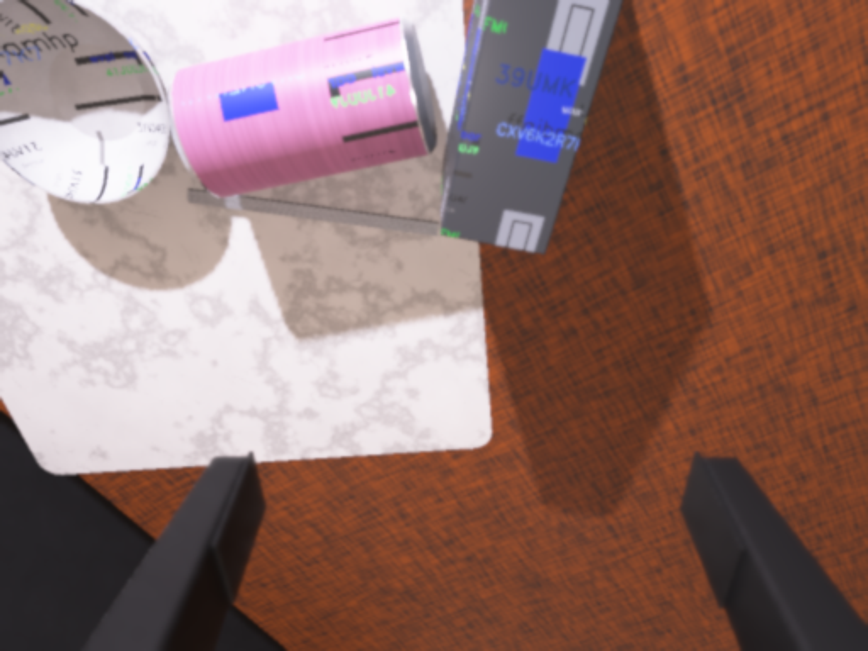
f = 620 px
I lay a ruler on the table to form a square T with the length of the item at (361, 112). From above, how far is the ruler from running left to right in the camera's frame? Approximately 76 degrees.
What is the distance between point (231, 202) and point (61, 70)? Approximately 0.11 meters.
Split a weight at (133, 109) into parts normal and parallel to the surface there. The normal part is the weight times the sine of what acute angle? Approximately 90 degrees.
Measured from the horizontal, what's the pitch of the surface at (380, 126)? Approximately 15 degrees.
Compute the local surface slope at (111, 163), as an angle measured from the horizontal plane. Approximately 43 degrees.
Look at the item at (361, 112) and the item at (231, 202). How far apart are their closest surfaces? Approximately 0.02 meters.
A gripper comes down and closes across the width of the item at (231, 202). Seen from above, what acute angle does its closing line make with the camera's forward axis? Approximately 8 degrees.
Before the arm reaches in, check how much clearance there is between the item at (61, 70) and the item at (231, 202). Approximately 0.03 meters.
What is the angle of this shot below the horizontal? Approximately 60 degrees.
